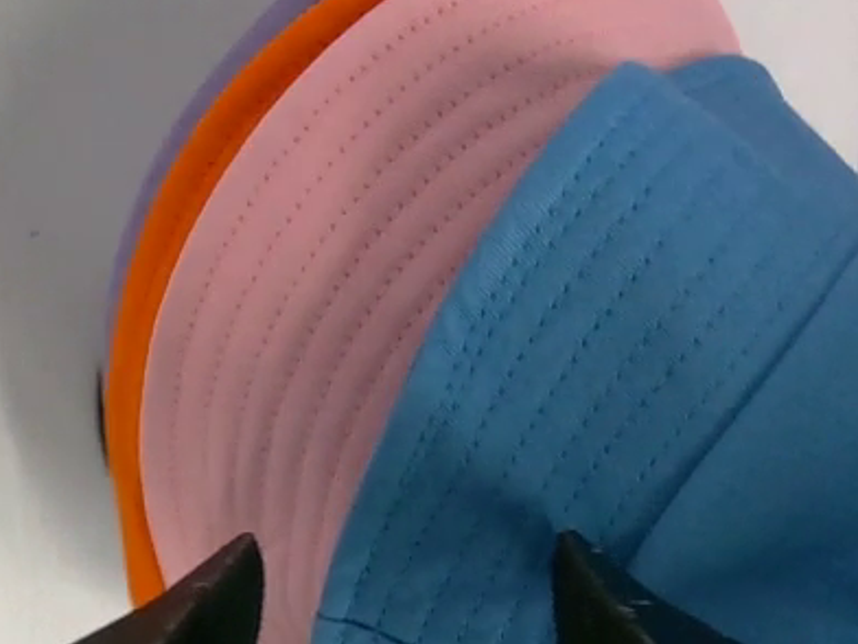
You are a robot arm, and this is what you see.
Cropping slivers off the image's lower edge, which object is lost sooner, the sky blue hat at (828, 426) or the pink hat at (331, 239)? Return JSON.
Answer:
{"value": "the sky blue hat"}
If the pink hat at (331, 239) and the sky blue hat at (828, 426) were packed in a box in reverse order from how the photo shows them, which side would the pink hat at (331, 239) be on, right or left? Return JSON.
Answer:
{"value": "right"}
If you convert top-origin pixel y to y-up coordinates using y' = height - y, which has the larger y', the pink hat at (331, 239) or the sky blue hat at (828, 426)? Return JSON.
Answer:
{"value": "the pink hat"}
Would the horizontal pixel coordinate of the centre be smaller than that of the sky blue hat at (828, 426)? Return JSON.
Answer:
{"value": "yes"}
